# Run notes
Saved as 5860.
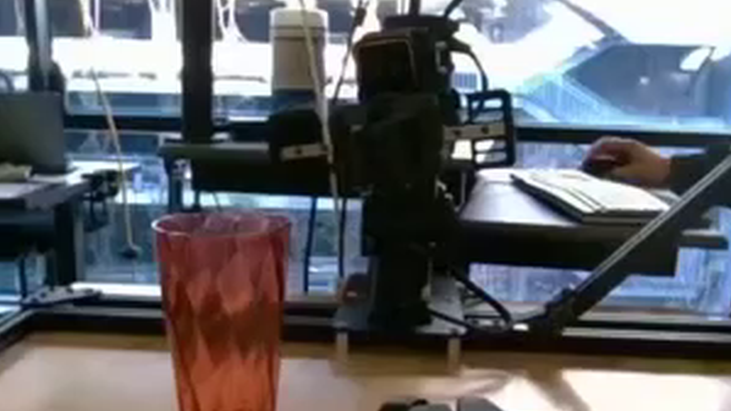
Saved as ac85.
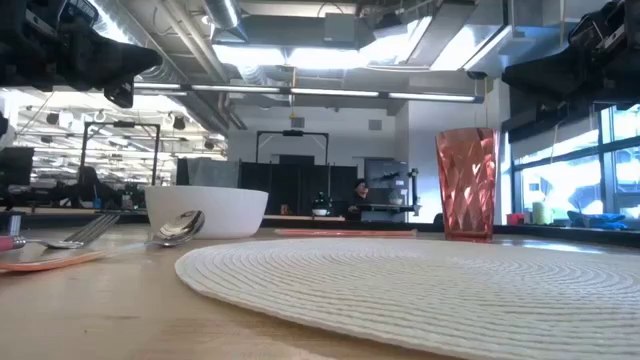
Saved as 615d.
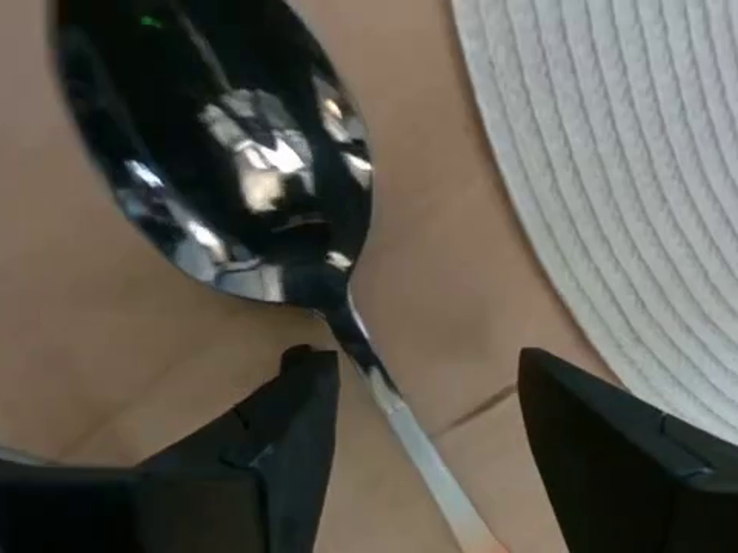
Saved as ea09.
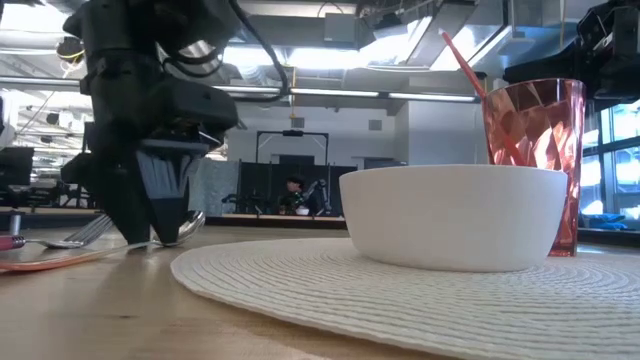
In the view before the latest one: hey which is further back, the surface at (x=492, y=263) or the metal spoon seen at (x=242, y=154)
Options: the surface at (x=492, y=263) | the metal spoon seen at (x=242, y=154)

the surface at (x=492, y=263)

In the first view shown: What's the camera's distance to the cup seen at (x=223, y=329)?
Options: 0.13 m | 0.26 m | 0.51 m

0.51 m

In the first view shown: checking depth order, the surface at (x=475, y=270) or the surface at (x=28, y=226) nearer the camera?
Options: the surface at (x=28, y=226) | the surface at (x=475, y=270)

the surface at (x=475, y=270)

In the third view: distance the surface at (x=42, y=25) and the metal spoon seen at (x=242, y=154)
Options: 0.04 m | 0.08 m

0.04 m

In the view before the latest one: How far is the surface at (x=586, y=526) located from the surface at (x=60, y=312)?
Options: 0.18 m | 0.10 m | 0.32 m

0.10 m

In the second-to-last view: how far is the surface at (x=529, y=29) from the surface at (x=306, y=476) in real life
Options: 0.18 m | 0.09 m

0.09 m

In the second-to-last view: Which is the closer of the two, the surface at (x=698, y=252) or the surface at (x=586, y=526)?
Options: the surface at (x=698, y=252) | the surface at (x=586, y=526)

the surface at (x=586, y=526)

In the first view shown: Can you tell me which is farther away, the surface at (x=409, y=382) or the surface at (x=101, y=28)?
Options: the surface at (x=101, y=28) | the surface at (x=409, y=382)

the surface at (x=101, y=28)

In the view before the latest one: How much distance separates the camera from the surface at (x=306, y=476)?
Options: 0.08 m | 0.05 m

0.08 m

